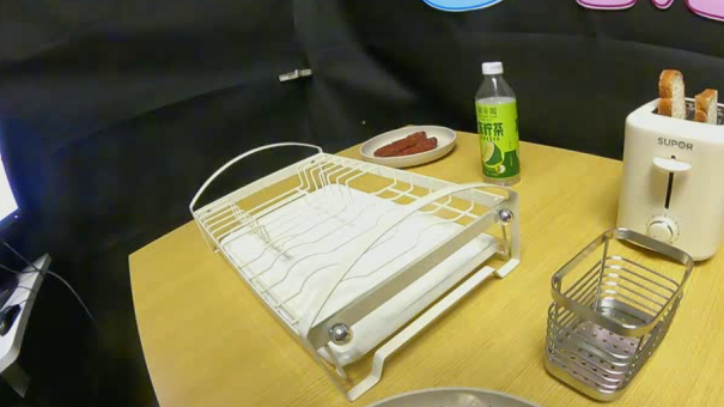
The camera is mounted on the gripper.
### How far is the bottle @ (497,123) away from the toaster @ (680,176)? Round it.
28cm

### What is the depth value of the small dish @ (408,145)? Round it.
77cm

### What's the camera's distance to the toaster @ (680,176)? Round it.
27cm

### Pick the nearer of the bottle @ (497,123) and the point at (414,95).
the bottle @ (497,123)

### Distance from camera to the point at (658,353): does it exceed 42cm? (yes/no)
no

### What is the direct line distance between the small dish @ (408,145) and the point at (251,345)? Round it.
53cm

